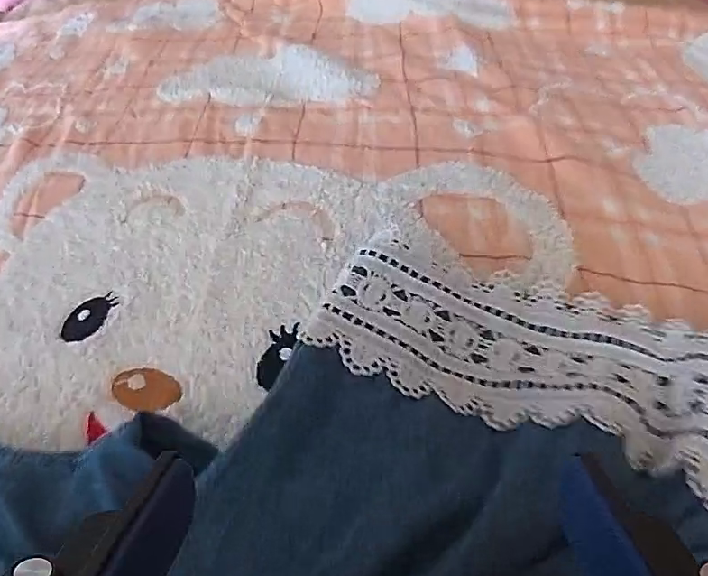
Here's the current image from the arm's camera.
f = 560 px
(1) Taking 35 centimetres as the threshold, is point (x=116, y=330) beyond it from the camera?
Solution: no
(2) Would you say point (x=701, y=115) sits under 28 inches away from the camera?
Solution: yes
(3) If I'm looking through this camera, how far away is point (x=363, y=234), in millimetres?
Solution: around 278 millimetres
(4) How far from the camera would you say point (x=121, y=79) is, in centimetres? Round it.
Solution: around 44 centimetres
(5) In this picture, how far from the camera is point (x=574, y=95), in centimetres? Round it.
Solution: around 34 centimetres
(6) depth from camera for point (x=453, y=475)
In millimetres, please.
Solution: around 168 millimetres
